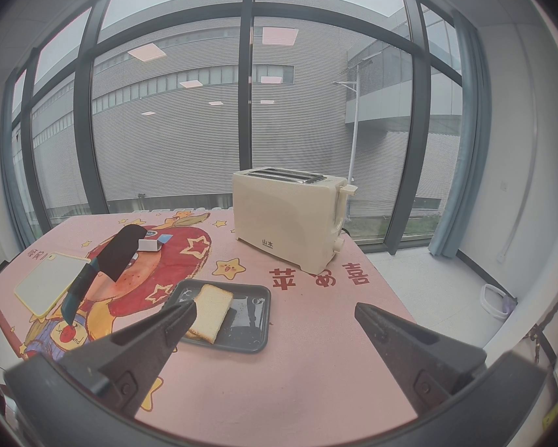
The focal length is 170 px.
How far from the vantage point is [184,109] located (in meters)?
0.997

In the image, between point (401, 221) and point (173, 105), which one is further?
point (401, 221)

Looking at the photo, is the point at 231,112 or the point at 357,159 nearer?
the point at 231,112

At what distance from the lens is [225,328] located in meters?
0.205

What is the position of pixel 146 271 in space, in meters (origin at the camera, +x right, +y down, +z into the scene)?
(-0.271, 0.100, 0.288)

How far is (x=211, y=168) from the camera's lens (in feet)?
3.997

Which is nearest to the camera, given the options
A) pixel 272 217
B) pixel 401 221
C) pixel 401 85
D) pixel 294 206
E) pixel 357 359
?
pixel 357 359

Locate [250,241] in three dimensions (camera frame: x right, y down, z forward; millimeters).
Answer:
(-65, 41, 380)

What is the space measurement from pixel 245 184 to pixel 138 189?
1.468 metres

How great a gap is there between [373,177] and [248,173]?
134.6 centimetres

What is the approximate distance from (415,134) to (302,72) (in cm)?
107.5

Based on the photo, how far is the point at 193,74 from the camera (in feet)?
2.903

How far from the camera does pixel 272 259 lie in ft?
1.159

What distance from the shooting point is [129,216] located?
0.529 metres

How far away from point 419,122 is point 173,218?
1.837 m

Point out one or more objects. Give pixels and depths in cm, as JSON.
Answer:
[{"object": "bread", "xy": [208, 312], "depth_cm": 20.2}]

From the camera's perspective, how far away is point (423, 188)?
142.8cm

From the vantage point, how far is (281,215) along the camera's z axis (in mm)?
304
